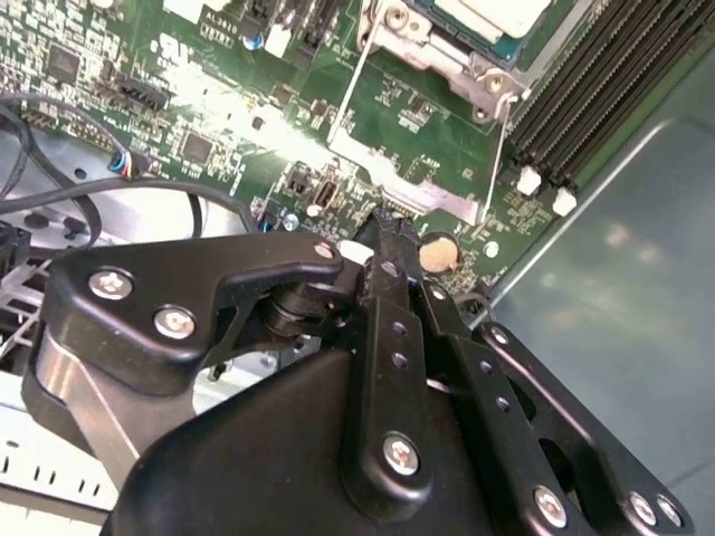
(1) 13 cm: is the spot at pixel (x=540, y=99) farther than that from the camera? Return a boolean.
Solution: True
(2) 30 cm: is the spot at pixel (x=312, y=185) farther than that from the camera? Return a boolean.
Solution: False
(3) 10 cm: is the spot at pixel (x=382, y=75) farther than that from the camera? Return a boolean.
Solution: True
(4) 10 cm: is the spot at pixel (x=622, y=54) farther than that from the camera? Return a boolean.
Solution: True
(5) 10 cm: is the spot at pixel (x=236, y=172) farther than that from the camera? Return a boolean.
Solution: True
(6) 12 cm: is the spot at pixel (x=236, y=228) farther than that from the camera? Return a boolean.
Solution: True
